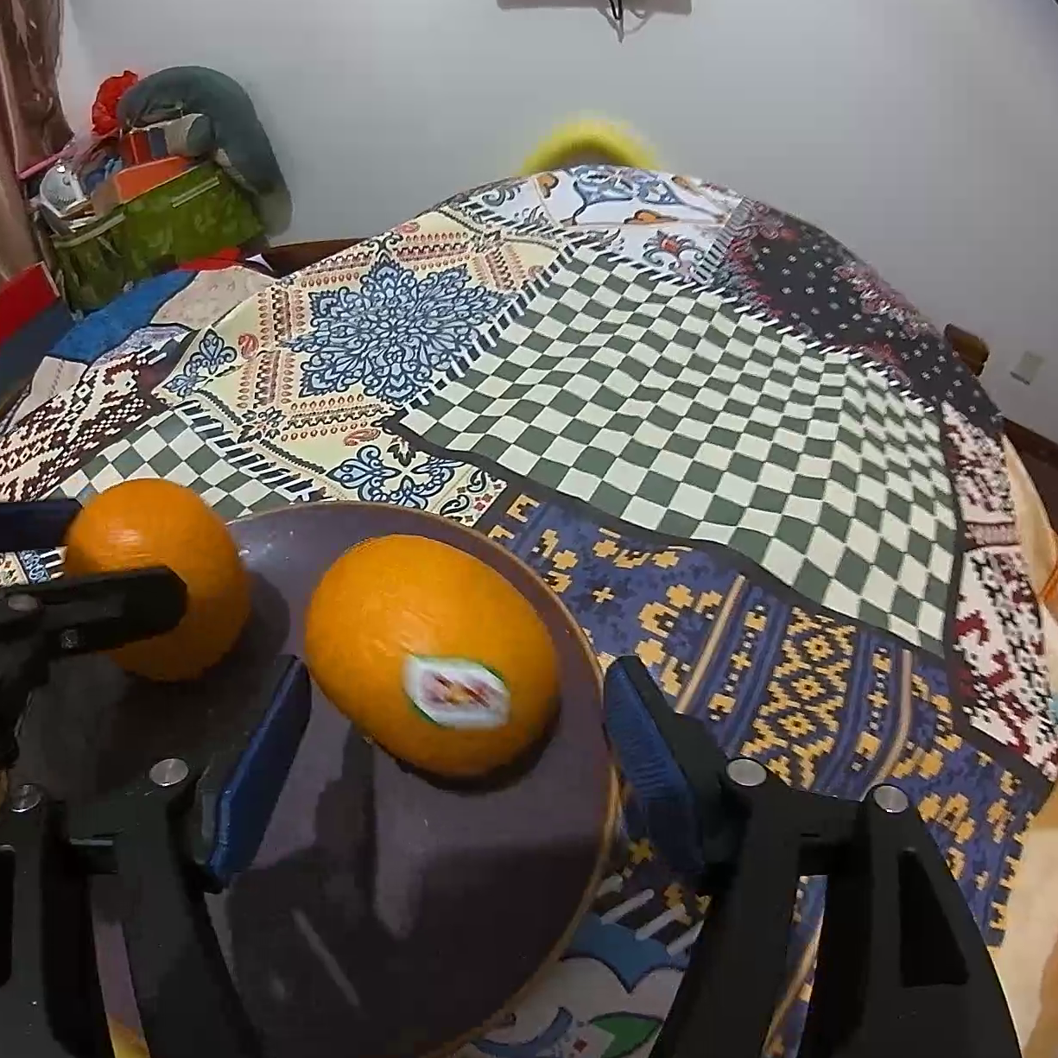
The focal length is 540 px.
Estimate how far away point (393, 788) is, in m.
0.131
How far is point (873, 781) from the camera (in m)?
0.107
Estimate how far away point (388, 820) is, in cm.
12.5
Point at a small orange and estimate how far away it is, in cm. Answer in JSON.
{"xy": [423, 643], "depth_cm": 10.5}
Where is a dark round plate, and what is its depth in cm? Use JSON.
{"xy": [399, 908], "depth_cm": 10.6}
